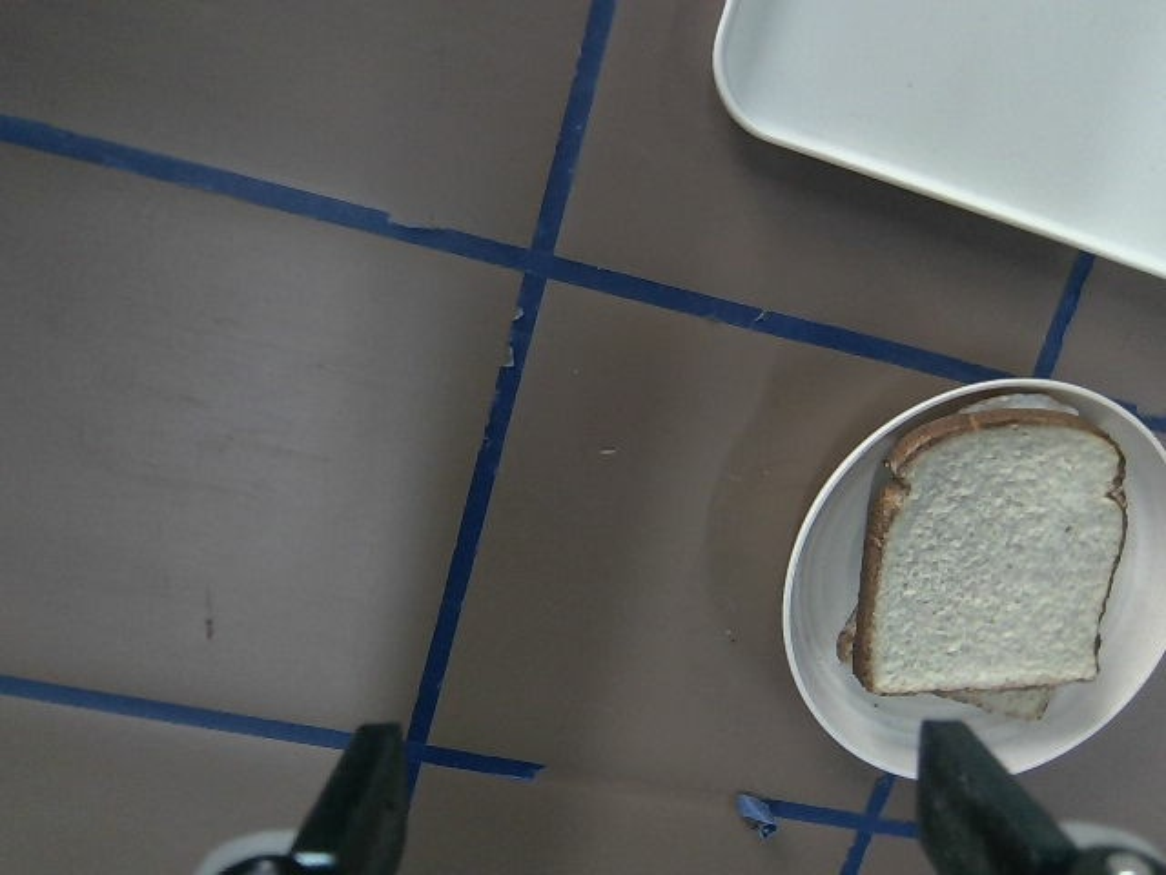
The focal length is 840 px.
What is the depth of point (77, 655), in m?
0.380
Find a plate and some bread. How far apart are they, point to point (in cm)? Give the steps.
Plate: at (877, 728), depth ≈ 42.1 cm
Bread: at (997, 518), depth ≈ 36.4 cm
Difference across the image ≈ 11.4 cm
Depth difference = 42.1 - 36.4 = 5.7 cm
Total distance = sqrt(difference across the image^2 + depth difference^2) = sqrt(11.4^2 + 5.7^2) = 12.7 cm
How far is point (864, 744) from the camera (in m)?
0.412
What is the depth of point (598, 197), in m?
0.357
